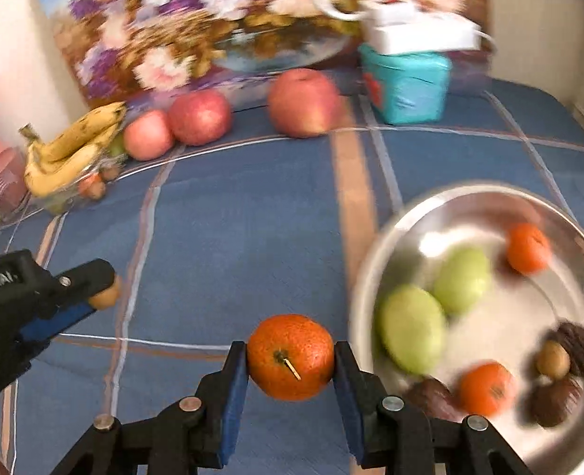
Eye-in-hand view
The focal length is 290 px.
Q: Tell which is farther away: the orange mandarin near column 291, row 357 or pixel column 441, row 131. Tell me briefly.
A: Pixel column 441, row 131, it's more distant.
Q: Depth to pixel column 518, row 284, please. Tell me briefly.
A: It's roughly 6.9 inches from the lens.
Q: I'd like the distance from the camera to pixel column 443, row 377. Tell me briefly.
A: It's about 6.0 inches away.
